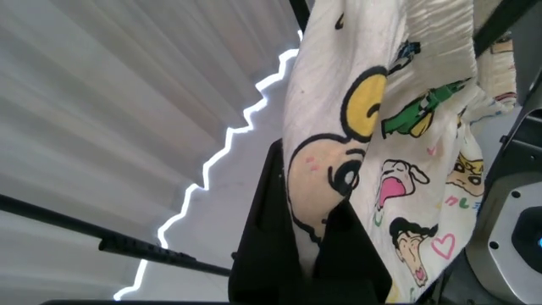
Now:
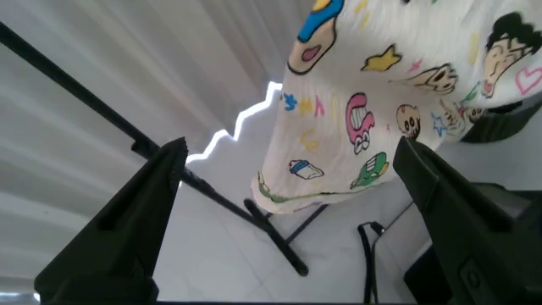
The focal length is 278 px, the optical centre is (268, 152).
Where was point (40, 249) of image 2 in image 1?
out of view
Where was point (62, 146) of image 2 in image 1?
[29, 250]
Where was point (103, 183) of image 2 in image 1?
[82, 274]
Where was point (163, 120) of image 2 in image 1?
[133, 194]
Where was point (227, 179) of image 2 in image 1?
[210, 236]
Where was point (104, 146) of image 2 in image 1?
[76, 236]
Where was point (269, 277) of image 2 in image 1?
out of view
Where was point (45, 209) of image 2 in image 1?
out of view
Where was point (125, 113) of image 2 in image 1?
[92, 197]
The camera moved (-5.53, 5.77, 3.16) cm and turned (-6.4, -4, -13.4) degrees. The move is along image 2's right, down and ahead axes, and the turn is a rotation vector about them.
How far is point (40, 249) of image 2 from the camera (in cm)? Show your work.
In image 1: out of view, so can't triangulate
Depth by eye ~ 120.6 cm
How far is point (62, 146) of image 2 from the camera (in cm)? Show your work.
In image 1: (29, 250)
Lens distortion: small
Without the rotation = (29, 250) rotated by (6.4, 4, 13.4) degrees = (54, 161)
Parallax in y = 161 - 146 = 15 px
Pixels from centre = 161 - 152 = 9 px
Depth = (focal length * move down - pixels from centre * move ahead) / parallax = (278 * 5.77 - 9 * 3.16) / 15 = (1604.06 - 28.44) / 15 = 1575.62 / 15 = 105.0 cm
